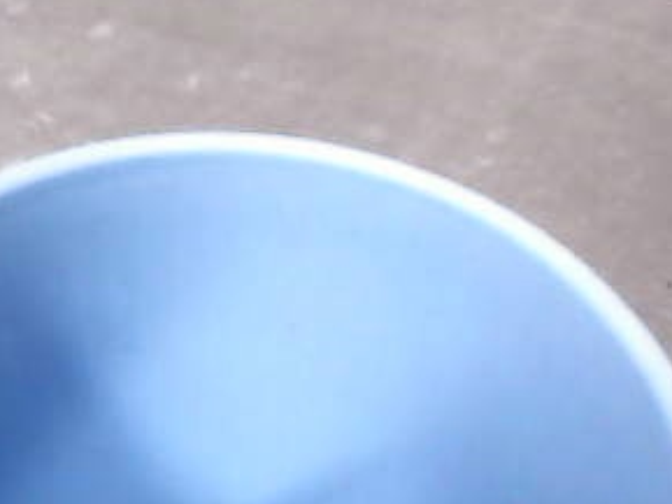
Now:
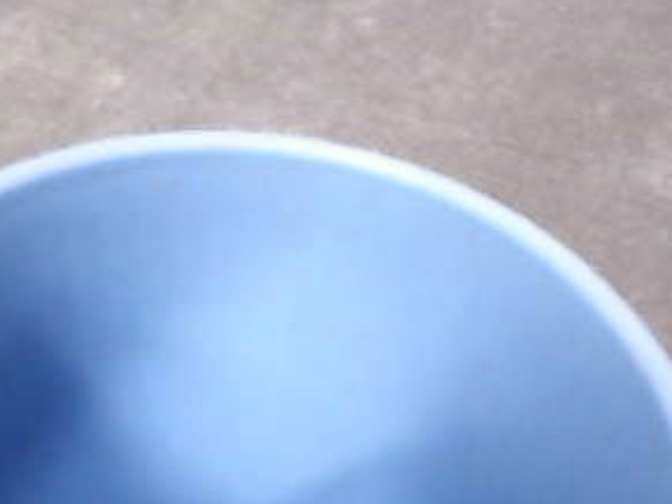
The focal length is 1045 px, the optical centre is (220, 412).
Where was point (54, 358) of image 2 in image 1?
moved
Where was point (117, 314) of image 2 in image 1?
moved
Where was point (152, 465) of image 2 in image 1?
moved
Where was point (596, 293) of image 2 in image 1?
on the gripper
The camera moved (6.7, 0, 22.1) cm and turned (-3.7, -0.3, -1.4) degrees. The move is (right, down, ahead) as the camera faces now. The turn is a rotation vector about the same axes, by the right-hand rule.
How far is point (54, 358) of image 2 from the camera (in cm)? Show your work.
In image 1: it moved, so can't triangulate
Depth by eye ≈ 10.5 cm
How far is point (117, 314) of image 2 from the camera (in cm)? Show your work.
In image 1: it moved, so can't triangulate
Depth by eye ≈ 10.6 cm
